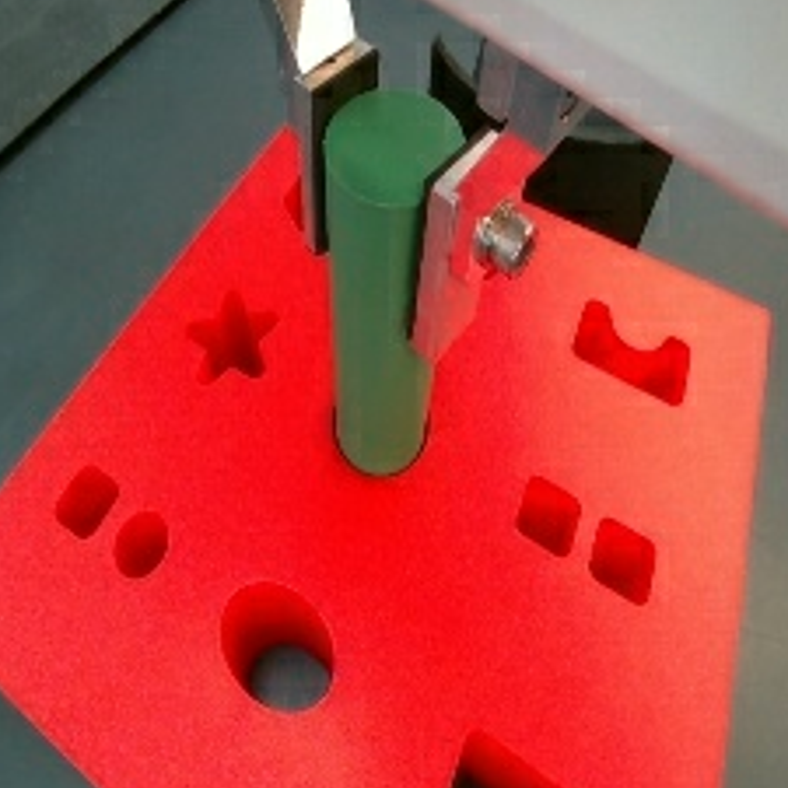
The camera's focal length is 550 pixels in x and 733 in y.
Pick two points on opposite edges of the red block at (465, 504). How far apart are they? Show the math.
True span ≈ 24.6 cm
Edge pixels: (27, 458), (748, 535)
Span in pixels = √((748 − 27)² + (535 − 458)²) = 725 px
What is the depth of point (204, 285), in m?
0.231
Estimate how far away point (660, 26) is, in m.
0.061
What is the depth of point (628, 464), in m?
0.189
